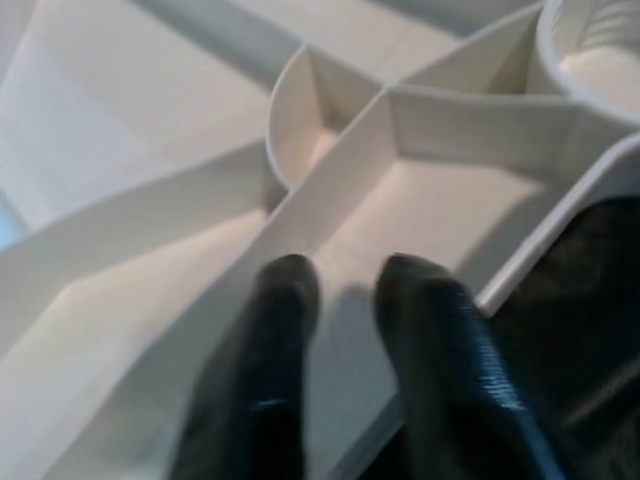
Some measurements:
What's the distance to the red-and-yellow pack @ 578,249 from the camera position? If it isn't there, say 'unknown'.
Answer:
unknown
